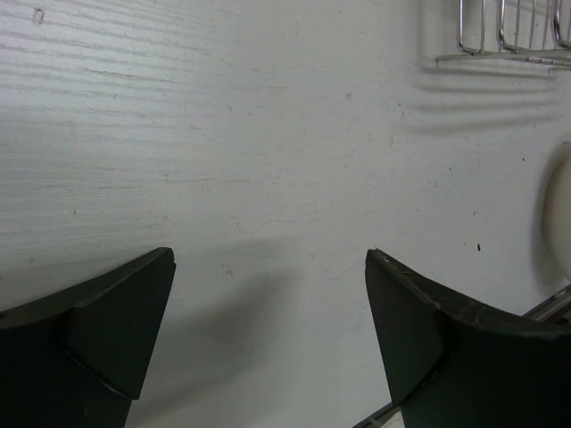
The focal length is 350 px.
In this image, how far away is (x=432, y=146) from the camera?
0.261 m

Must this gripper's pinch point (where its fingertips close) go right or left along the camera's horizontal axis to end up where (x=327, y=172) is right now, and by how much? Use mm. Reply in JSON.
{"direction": "right", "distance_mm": 33}

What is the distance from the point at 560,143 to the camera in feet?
1.419

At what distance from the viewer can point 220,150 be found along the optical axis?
0.517 feet

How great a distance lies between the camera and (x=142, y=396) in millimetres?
150

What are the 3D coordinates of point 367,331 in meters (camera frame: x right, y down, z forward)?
(0.061, 0.079, 0.241)

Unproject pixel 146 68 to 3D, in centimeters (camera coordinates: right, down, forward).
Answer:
(-5.1, -5.8, 13.4)

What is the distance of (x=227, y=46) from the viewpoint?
0.501ft

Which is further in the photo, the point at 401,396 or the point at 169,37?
the point at 169,37

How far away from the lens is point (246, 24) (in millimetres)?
157

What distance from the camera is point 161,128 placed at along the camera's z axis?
140 mm

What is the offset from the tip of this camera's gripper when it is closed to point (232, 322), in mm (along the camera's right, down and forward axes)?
(-18, 35, 24)

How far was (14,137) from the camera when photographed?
0.113m

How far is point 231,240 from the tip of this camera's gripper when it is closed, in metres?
0.025

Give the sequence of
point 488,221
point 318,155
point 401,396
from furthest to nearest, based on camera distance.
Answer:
point 488,221, point 318,155, point 401,396

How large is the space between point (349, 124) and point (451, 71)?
0.405 ft

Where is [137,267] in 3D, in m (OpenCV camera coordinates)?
(-0.048, 0.017, 0.118)

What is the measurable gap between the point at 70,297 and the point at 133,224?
5.2 centimetres

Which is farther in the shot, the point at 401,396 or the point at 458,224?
the point at 458,224

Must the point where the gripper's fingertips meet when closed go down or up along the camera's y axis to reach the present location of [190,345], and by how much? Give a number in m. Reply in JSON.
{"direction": "down", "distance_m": 0.042}

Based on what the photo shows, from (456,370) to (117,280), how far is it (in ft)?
0.301

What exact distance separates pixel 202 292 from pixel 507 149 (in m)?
0.333

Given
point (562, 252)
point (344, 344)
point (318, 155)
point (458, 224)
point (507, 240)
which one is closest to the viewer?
point (318, 155)

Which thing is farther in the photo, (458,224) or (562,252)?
(562,252)

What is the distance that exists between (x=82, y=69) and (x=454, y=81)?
0.258m

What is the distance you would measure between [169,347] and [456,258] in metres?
0.255

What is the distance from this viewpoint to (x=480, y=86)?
295 mm
